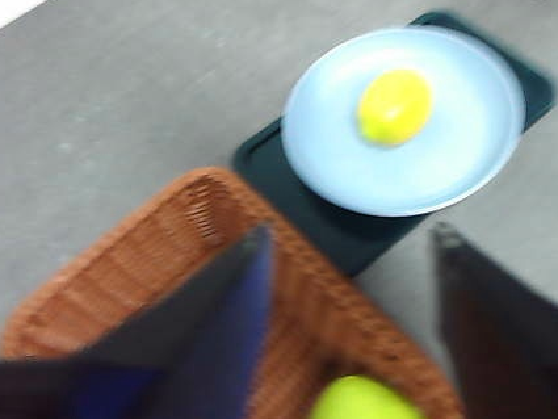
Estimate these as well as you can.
**Question:** camera to the black tray at (351, 239) distance pls
Report lengths in inches. No need to be exact. Reply in plain English.
**Answer:** The depth is 19 in.

**Question:** What's the depth to the green apple at (357, 407) (inches)? No need to be exact. Reply in plain English.
**Answer:** Approximately 13 in.

**Question:** Which object has the greater depth, the lemon at (395, 105) or the basket at (328, 332)? Reply in plain English.
**Answer:** That's the lemon.

